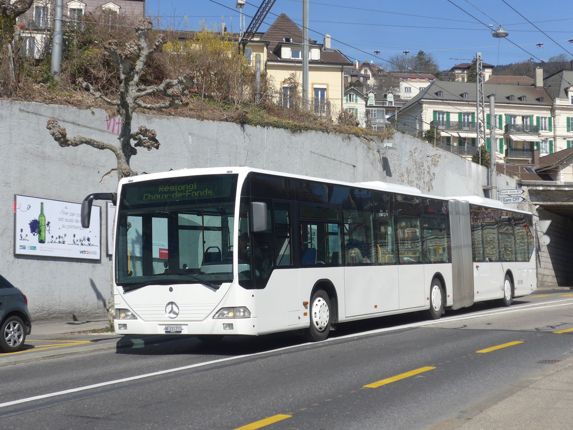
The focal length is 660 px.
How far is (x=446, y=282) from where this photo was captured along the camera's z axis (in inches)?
656

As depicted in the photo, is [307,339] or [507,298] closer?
[307,339]

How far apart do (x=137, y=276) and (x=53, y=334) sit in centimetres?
460

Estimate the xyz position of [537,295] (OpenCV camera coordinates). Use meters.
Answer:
(10.69, 3.43, 28.11)

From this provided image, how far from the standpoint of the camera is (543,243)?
3450cm

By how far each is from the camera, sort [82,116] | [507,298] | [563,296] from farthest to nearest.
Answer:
[563,296] → [507,298] → [82,116]

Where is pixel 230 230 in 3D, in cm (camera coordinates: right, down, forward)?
(-82, 23, 970)

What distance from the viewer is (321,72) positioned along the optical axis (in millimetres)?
56844

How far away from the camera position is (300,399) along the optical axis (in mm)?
6754

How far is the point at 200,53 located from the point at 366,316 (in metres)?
14.3

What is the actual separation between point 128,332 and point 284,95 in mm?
16659

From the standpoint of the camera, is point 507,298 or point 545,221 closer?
point 507,298

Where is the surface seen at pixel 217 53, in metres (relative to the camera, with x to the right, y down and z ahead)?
(-2.57, -6.04, 24.70)

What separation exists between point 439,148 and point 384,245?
1948 cm

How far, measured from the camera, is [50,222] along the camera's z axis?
16062 mm

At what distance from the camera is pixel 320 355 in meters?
9.73

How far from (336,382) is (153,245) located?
13.1ft

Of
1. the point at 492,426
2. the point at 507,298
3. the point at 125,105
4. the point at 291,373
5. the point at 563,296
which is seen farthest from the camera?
the point at 563,296

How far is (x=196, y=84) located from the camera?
23.2m

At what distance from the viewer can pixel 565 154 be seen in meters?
60.8

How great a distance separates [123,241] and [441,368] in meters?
5.16

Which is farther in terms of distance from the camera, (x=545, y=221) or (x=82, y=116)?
(x=545, y=221)

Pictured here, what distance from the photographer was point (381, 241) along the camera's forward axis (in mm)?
13789
